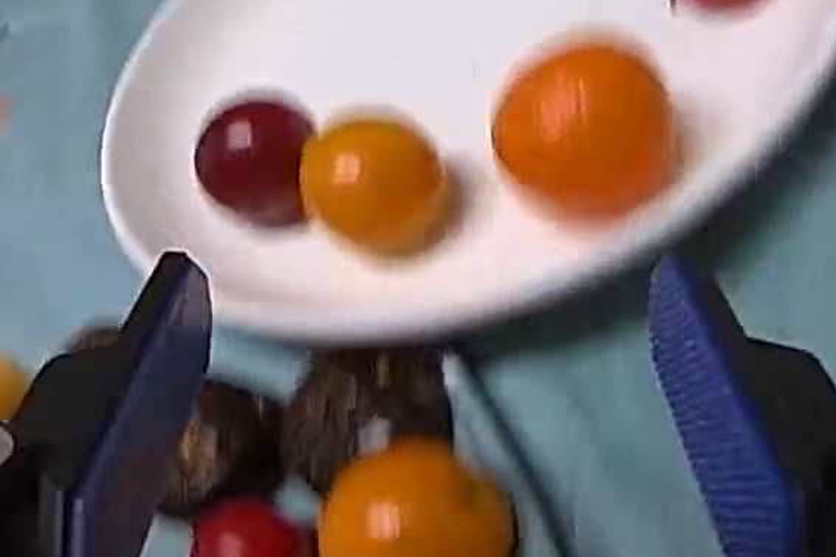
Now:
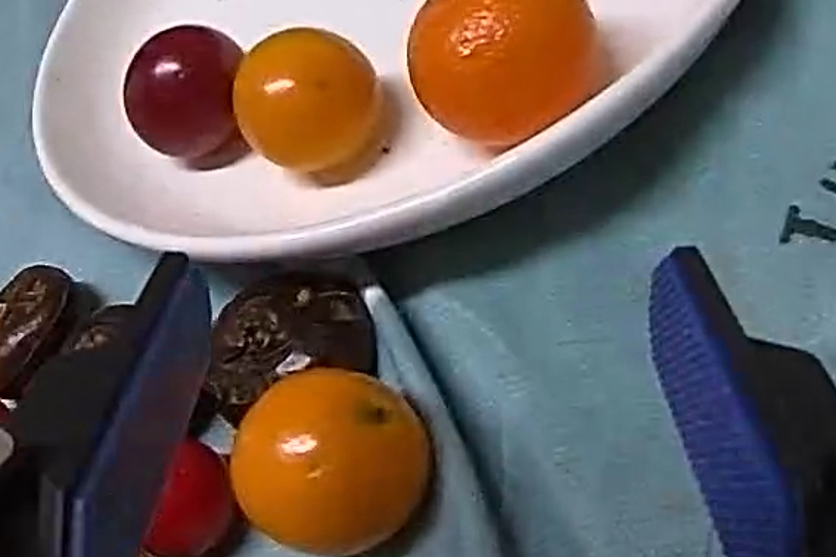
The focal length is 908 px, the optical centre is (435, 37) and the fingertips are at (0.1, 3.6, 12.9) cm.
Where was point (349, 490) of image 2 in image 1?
out of view
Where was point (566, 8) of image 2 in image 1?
[641, 91]
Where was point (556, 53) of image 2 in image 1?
[631, 139]
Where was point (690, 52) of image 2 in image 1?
[765, 147]
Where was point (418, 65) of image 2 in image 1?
[495, 143]
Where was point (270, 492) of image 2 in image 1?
out of view
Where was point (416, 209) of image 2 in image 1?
[493, 294]
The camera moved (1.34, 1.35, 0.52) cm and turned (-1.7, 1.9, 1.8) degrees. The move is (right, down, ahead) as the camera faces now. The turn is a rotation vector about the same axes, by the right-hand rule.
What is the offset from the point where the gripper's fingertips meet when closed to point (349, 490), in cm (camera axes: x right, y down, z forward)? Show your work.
Match in image 1: out of view, so can't triangulate
Depth by eye ≈ 14.7 cm
Right of the camera ≈ -1.5 cm
Down from the camera ≈ 8.1 cm
Offset = (right, down, depth) − fingertips = (-1.5, 8.1, 14.7) − (0.1, 3.6, 12.9) = (-1.6, 4.5, 1.8) cm
Would the fingertips close on that exact spot? no
